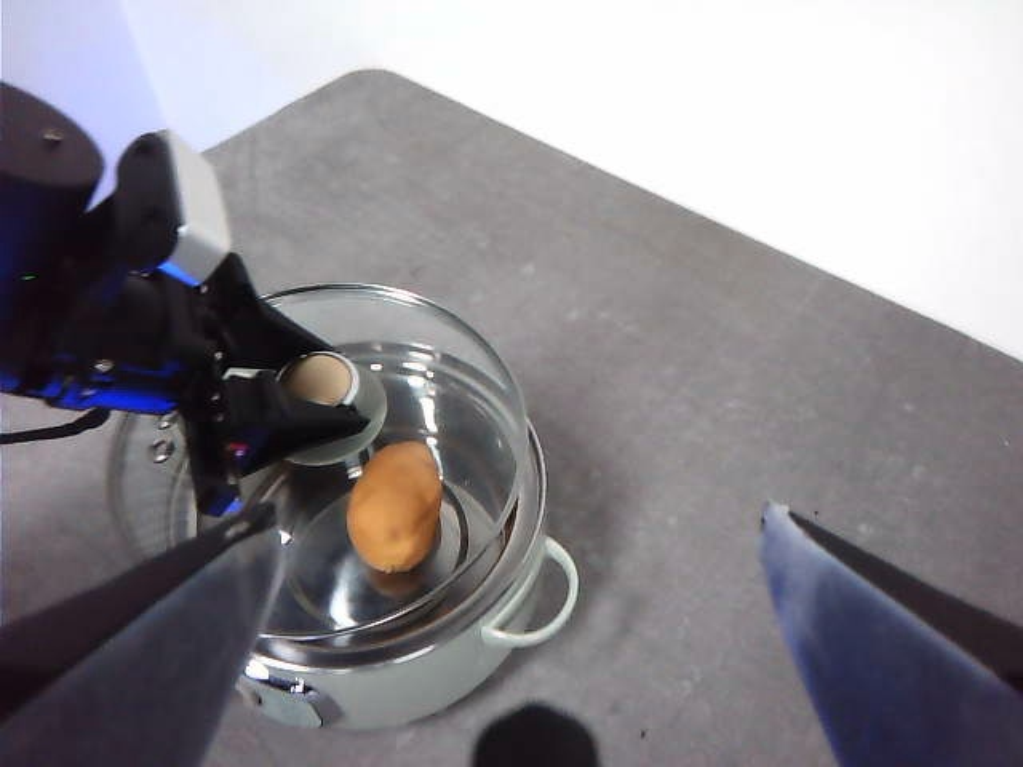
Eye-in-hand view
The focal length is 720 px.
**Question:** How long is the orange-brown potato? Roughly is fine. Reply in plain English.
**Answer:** Approximately 9 cm.

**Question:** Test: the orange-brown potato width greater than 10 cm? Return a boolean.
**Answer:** False

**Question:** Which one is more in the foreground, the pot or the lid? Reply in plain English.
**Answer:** Going with the pot.

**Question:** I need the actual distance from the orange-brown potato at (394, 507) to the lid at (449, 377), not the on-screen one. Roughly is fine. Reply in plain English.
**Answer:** The distance is about 10 cm.

